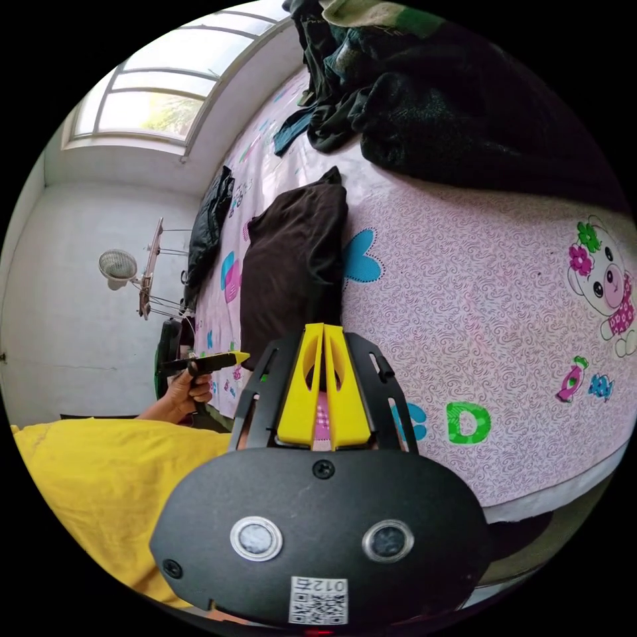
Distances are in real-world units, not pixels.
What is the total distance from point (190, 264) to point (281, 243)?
1018 millimetres

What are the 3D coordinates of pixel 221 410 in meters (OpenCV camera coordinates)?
(-0.430, 0.384, 0.719)

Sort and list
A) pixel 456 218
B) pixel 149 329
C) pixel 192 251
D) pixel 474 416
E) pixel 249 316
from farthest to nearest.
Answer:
1. pixel 149 329
2. pixel 192 251
3. pixel 249 316
4. pixel 456 218
5. pixel 474 416

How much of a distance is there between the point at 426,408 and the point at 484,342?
0.101 metres

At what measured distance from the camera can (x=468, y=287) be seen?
0.168 metres

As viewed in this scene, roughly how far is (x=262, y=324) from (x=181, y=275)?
156.3cm

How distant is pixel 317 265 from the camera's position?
0.886 feet

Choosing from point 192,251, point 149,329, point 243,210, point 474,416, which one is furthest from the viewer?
point 149,329

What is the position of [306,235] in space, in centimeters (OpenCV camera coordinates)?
(-1.8, -15.5, 30.5)

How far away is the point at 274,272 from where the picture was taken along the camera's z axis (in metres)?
0.375

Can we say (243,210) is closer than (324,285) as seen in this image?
No

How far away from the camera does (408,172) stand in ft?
0.620

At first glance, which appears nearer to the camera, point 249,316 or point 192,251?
point 249,316

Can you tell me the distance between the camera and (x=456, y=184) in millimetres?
158

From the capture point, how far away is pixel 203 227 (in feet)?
2.837

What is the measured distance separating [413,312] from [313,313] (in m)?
0.143

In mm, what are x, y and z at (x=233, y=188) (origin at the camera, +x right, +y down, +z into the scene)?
(-517, -839, 906)

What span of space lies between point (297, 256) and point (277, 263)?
7.1cm

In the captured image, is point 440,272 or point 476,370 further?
point 440,272

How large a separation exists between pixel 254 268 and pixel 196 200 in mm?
3072

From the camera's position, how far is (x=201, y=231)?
868mm

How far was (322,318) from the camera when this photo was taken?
0.283 meters

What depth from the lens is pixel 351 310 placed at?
0.918ft
